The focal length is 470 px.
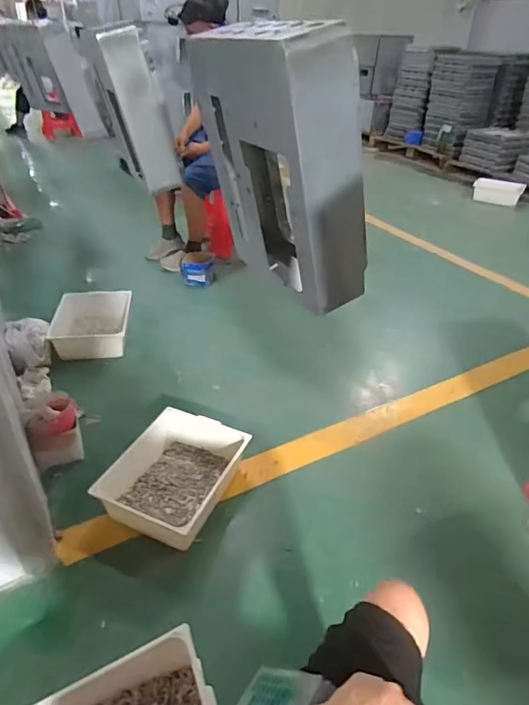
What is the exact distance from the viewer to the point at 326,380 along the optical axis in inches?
68.22

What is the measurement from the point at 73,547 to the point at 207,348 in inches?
31.50

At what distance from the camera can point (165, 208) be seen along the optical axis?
96.76 inches

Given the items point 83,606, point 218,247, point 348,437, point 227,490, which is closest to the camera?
point 83,606

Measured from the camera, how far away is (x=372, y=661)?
52.4cm

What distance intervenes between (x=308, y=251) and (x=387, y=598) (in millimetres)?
534

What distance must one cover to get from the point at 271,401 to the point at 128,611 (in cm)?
79.6

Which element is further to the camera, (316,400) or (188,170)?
(188,170)

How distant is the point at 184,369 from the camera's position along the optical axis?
1.657 metres

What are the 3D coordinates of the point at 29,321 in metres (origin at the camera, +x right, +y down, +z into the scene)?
(-0.865, -0.115, 1.717)

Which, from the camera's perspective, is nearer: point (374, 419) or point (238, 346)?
point (374, 419)

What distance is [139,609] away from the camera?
3.317ft

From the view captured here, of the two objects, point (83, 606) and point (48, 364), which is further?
point (48, 364)

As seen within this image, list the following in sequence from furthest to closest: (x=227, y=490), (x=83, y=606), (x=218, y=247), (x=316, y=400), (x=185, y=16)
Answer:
(x=218, y=247), (x=185, y=16), (x=316, y=400), (x=227, y=490), (x=83, y=606)

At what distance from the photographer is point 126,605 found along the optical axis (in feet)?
3.322

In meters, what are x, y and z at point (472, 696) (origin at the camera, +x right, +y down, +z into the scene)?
(0.398, 0.658, 0.891)

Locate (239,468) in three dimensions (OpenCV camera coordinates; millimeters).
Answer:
(-72, 334, 1345)

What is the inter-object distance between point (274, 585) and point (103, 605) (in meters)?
0.381

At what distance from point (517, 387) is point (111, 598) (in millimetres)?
1321

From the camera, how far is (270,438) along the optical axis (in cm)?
159.8

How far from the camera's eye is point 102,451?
1.422m

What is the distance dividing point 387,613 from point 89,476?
1029 mm

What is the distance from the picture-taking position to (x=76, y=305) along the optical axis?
6.346ft
